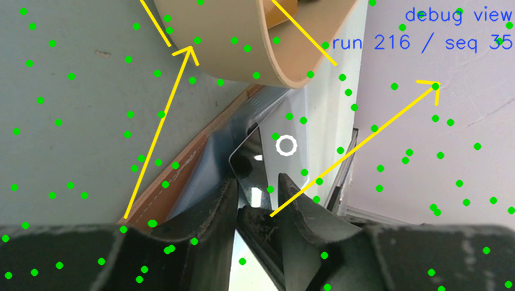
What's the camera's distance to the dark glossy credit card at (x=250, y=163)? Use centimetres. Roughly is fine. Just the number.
14
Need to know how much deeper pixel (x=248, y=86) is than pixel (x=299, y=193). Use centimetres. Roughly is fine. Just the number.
4
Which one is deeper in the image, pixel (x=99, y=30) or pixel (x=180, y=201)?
pixel (x=180, y=201)
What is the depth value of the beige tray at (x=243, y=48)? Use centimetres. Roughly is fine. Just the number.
8
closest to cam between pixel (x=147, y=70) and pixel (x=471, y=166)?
pixel (x=147, y=70)
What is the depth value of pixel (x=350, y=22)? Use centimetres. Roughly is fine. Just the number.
36
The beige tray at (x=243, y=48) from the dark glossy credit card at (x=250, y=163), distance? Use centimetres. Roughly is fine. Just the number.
8
